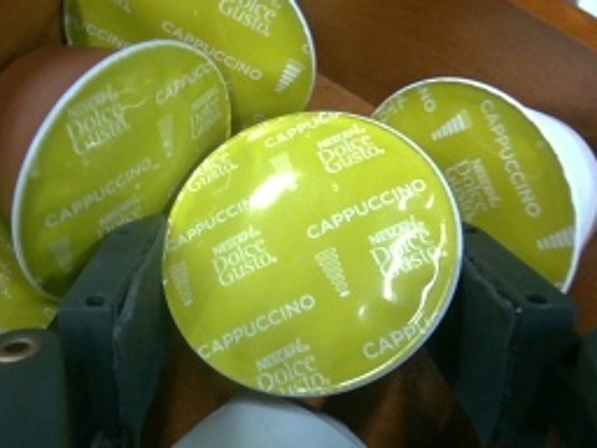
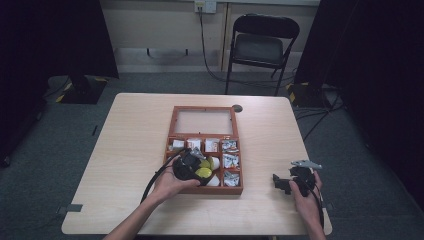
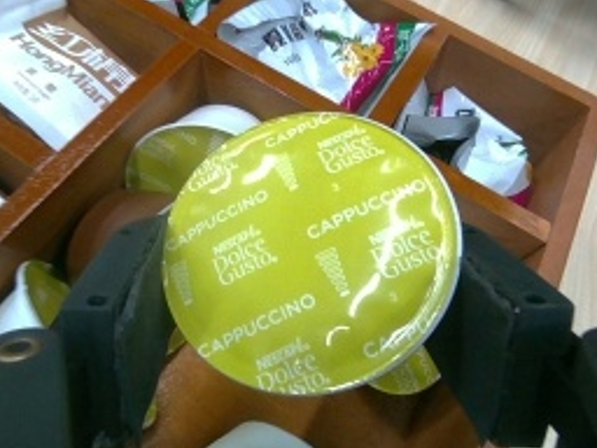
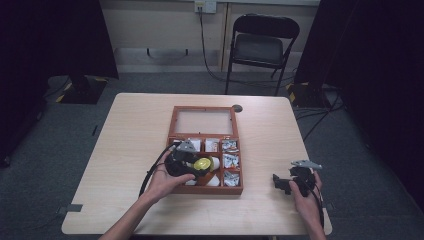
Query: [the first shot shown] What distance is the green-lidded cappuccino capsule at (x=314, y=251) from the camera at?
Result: 0.076 meters
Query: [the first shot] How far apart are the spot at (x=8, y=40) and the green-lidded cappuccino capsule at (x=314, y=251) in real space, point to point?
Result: 0.067 meters
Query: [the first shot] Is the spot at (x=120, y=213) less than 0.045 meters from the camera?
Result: No
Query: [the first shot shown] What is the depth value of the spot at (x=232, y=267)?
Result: 0.078 meters
